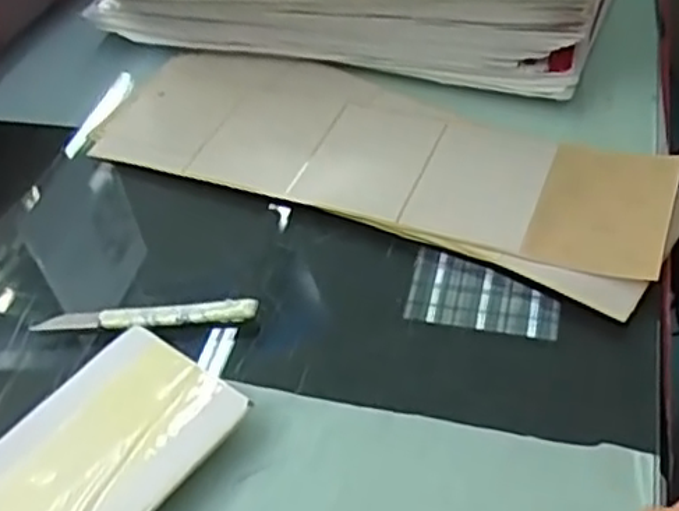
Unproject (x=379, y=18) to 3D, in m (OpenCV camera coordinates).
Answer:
(0.025, -0.147, 0.506)

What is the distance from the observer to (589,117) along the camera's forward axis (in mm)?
497

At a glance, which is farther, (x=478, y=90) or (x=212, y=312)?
(x=478, y=90)

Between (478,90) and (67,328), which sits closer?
(67,328)

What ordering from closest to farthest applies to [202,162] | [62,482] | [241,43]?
[62,482]
[202,162]
[241,43]

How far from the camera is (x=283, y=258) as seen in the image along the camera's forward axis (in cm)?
43.8

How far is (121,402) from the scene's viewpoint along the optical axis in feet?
1.235

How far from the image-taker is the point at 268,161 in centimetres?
49.1

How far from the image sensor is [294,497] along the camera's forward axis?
13.69 inches

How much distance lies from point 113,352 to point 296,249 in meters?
0.107

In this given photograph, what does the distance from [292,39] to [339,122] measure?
0.074 m

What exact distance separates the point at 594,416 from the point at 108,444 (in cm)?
21.1

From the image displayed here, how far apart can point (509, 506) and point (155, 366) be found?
17.0 cm

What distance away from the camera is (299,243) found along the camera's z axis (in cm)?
44.2

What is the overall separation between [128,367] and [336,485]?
0.370ft

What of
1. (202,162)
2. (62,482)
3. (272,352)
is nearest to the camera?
(62,482)

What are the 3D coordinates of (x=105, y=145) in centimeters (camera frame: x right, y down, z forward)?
(-14.4, -6.8, 51.2)

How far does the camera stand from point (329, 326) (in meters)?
0.408

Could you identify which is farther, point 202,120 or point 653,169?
point 202,120

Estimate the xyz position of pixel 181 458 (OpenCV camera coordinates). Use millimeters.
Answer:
(-66, 85, 352)

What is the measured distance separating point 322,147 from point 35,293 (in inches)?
46.22

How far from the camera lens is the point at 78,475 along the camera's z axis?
0.354 m

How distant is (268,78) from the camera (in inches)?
21.56
